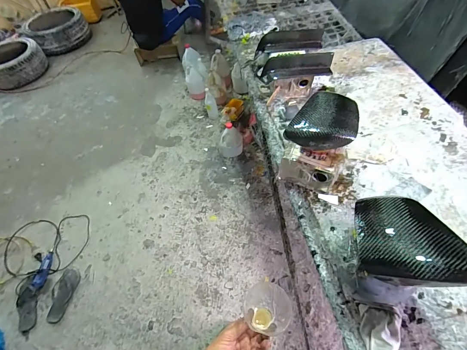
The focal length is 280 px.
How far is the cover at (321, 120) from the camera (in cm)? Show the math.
Endpoints: (283, 133), (357, 132)
True size ≈ 19.9 cm
Apparent size = √((357 − 283)² + (133 − 132)²) = 74 px
Depth = focal length × true size ÷ apparent size = 280 × 19.9 ÷ 74 = 75.3 cm
